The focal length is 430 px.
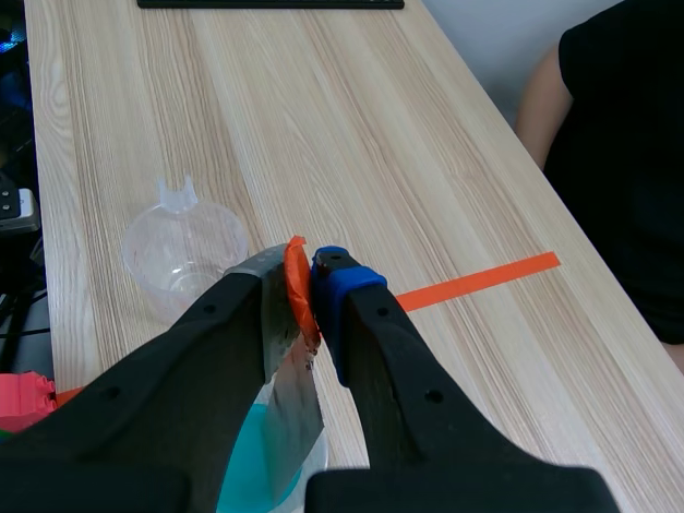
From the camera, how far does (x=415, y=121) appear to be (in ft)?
1.906

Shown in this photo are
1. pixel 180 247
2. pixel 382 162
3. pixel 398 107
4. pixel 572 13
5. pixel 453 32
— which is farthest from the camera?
pixel 453 32

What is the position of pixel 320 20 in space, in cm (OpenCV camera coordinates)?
(-3.4, -36.4, 65.1)

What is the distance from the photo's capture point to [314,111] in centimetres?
55.5

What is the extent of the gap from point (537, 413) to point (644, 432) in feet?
0.391

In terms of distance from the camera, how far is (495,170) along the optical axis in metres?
0.563

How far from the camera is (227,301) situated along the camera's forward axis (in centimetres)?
9.3

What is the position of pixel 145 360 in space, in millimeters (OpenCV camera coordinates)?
(-33, 17, 71)

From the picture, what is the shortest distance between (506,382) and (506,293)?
101 millimetres

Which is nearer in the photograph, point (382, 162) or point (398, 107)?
point (382, 162)

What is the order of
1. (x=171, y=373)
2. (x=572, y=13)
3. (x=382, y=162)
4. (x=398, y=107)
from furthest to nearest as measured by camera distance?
1. (x=572, y=13)
2. (x=398, y=107)
3. (x=382, y=162)
4. (x=171, y=373)

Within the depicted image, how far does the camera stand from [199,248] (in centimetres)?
40.5

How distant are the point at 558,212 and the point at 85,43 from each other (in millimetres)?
645

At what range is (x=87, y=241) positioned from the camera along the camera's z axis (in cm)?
41.8

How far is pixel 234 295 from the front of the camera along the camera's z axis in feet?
0.313

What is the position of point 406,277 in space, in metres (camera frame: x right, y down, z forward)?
(0.070, 0.023, 0.462)

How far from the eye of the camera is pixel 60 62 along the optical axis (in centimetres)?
51.8

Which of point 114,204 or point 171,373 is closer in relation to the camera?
point 171,373

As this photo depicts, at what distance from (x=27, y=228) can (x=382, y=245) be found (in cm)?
36.7

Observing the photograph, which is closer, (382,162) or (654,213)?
(382,162)

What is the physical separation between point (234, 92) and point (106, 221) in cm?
23.2

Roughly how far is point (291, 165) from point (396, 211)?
0.443ft

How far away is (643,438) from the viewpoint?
0.423m
